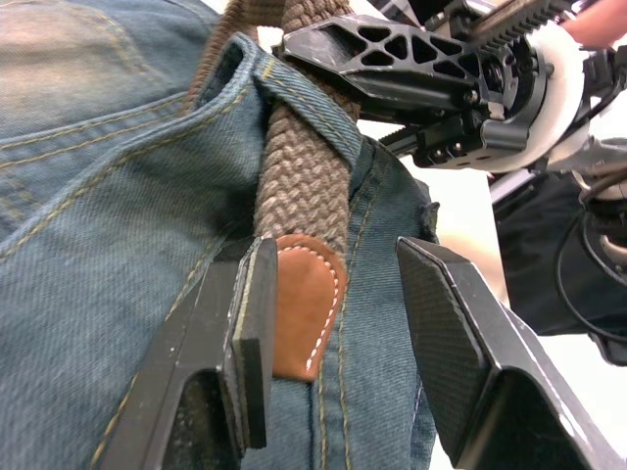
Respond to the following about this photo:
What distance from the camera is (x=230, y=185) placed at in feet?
0.36

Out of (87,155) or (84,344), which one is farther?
(87,155)

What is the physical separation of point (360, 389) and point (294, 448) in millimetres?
26

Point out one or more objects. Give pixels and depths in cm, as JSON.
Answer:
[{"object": "belt", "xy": [303, 176], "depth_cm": 11.1}]

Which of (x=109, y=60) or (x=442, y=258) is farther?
(x=109, y=60)

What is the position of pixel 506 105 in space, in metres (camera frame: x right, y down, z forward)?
(0.074, -0.049, 0.146)

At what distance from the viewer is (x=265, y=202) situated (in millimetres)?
106

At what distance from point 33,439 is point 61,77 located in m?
0.11

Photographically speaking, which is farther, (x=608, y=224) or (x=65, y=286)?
(x=608, y=224)

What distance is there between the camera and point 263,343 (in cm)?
6.3

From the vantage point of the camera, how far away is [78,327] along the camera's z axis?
0.253 feet

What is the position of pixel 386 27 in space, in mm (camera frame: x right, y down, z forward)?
(24, -67, 124)

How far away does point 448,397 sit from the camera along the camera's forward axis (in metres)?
0.07

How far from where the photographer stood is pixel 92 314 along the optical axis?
0.261ft

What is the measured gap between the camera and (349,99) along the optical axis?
12.6 cm

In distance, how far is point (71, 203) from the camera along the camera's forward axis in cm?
8.5

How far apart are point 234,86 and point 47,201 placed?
55mm

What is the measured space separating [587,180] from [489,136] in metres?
0.14
